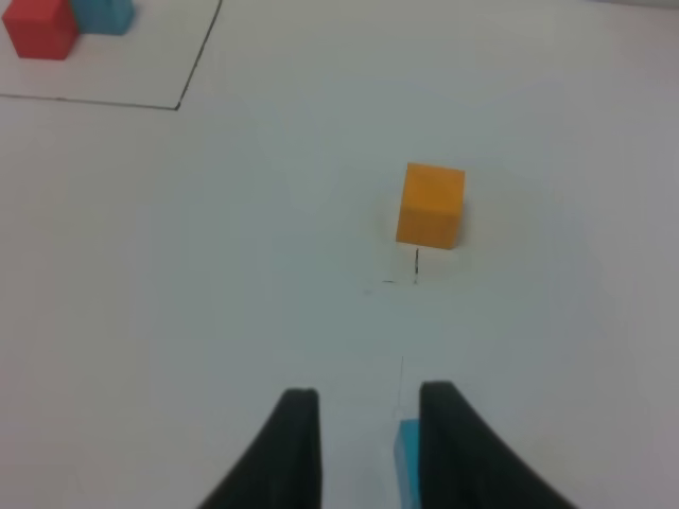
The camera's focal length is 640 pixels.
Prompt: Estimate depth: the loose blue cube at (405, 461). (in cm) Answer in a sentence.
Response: The depth of the loose blue cube at (405, 461) is 33.2 cm.

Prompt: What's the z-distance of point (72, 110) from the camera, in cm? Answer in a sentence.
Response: Judging by eye, point (72, 110) is 53.3 cm from the camera.

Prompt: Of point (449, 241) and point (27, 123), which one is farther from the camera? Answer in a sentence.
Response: Given point (27, 123) and point (449, 241), the farther one from the lens is point (27, 123).

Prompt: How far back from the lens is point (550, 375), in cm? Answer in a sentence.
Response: The range from the camera to point (550, 375) is 38.9 cm.

